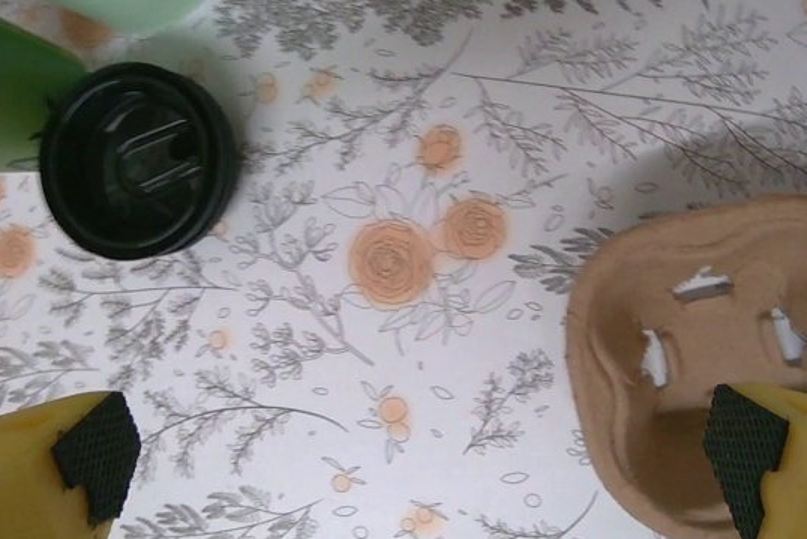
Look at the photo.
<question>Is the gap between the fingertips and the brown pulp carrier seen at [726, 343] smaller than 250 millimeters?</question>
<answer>Yes</answer>
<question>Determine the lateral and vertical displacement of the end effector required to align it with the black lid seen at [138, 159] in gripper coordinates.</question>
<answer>Left by 134 millimeters, down by 34 millimeters</answer>
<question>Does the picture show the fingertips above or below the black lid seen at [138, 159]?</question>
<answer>Below</answer>
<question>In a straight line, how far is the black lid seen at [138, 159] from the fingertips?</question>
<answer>238 millimeters</answer>
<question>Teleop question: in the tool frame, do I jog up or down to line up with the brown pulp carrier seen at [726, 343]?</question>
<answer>Down</answer>
